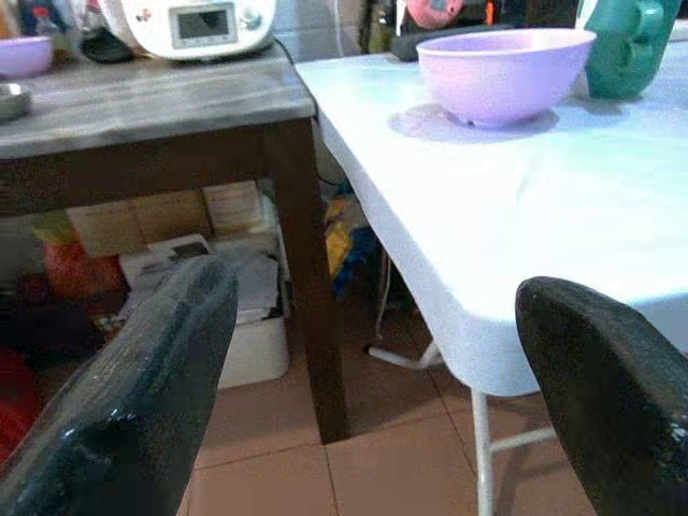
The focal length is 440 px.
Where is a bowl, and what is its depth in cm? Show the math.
Location: (498, 77)
Opposite edges: (426, 84), (581, 71)
Apparent size = √((581 - 426)² + (84 - 71)²) = 156 px
Real size ≈ 12.1 cm
Distance = focal length × real size / apparent size = 440 × 12.1 / 156 = 34.1 cm
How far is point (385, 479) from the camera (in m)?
0.851
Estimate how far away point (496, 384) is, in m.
0.192
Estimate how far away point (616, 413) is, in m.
0.068
